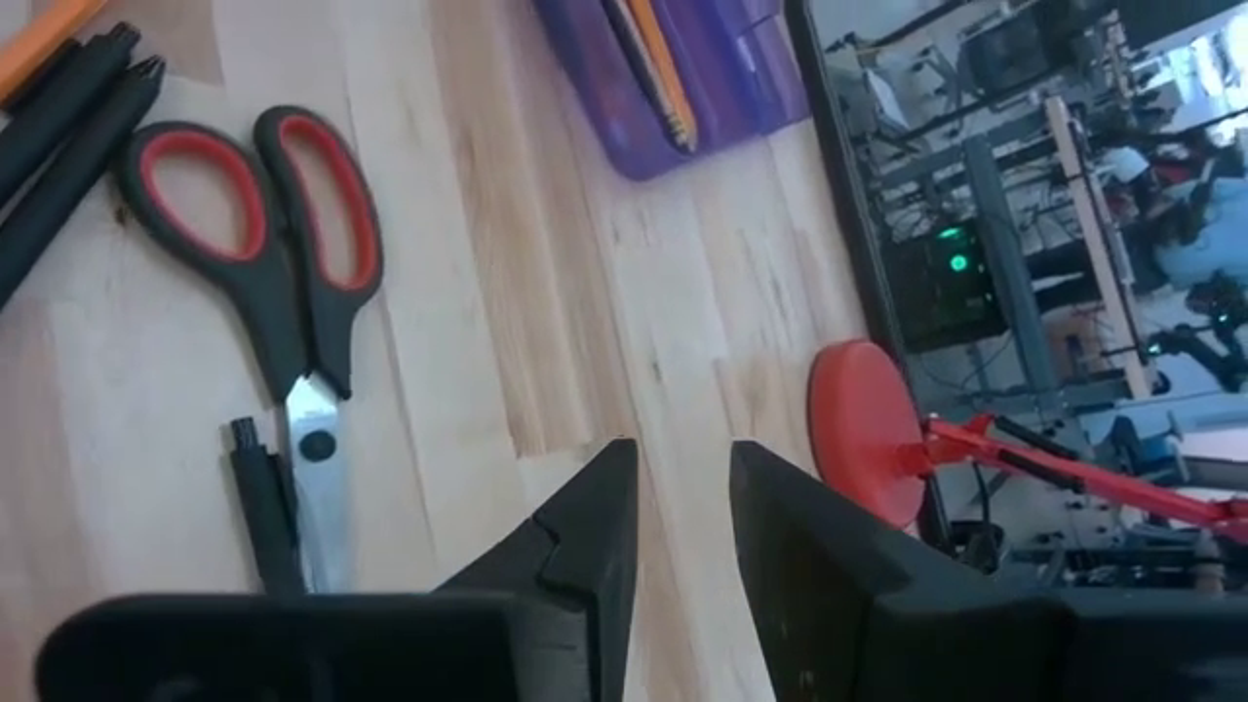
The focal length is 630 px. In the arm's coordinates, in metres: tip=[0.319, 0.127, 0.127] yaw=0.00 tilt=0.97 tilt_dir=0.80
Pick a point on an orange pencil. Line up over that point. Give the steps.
Orange pencil: at (36, 32)
Going straight down, the gripper lands at: (344, 493)
Gap right in the image ≈ -0.099 m
Gap up in the image ≈ 0.122 m
Image right, in the arm's axes = (cos(yaw), sin(yaw)) = (cos(0.00), sin(0.00)) = (1.000, 0.000)
Image up, in the arm's axes = (-sin(yaw), cos(yaw)) = (0.000, 1.000)
Move = gap right · image right + gap up · image up = -0.099 · (1.000, 0.000) + 0.122 · (0.000, 1.000) = (-0.099, 0.122) m
New position = tip + move = (0.319, 0.127) + (-0.099, 0.122) = (0.220, 0.249) m
Length of the move = √((-0.099)² + 0.122²) = 0.157 m
Already lined up (within 0.02 m)? 0.157 ≥ 0.02, so no
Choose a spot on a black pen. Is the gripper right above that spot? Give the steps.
Black pen: at (45, 207)
Going straight down, the gripper lands at: (344, 493)
Gap right in the image ≈ -0.088 m
Gap up in the image ≈ 0.069 m
Image right, in the arm's axes = (cos(yaw), sin(yaw)) = (cos(0.00), sin(0.00)) = (1.000, 0.000)
Image up, in the arm's axes = (-sin(yaw), cos(yaw)) = (0.000, 1.000)
Move = gap right · image right + gap up · image up = -0.088 · (1.000, 0.000) + 0.069 · (0.000, 1.000) = (-0.088, 0.069) m
New position = tip + move = (0.319, 0.127) + (-0.088, 0.069) = (0.231, 0.196) m
Length of the move = √((-0.088)² + 0.069²) = 0.112 m
Lined up (within 0.02 m)? 0.112 ≥ 0.02, so no
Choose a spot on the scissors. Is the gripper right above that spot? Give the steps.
Scissors: at (297, 305)
Going straight down, the gripper lands at: (344, 493)
Gap right in the image ≈ -0.023 m
Gap up in the image ≈ 0.059 m
Image right, in the arm's axes = (cos(yaw), sin(yaw)) = (cos(0.00), sin(0.00)) = (1.000, 0.000)
Image up, in the arm's axes = (-sin(yaw), cos(yaw)) = (0.000, 1.000)
Move = gap right · image right + gap up · image up = -0.023 · (1.000, 0.000) + 0.059 · (0.000, 1.000) = (-0.023, 0.059) m
New position = tip + move = (0.319, 0.127) + (-0.023, 0.059) = (0.296, 0.186) m
Length of the move = √((-0.023)² + 0.059²) = 0.063 m
Lined up (within 0.02 m)? 0.063 ≥ 0.02, so no
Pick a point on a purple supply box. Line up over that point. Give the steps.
Purple supply box: at (726, 32)
Going straight down, the gripper lands at: (344, 493)
Gap right in the image ≈ 0.226 m
Gap up in the image ≈ 0.328 m
Image right, in the arm's axes = (cos(yaw), sin(yaw)) = (cos(0.00), sin(0.00)) = (1.000, 0.000)
Image up, in the arm's axes = (-sin(yaw), cos(yaw)) = (0.000, 1.000)
Move = gap right · image right + gap up · image up = 0.226 · (1.000, 0.000) + 0.328 · (0.000, 1.000) = (0.226, 0.328) m
New position = tip + move = (0.319, 0.127) + (0.226, 0.328) = (0.545, 0.455) m
Length of the move = √(0.226² + 0.328²) = 0.398 m
Already lined up (within 0.02 m)? 0.398 ≥ 0.02, so no
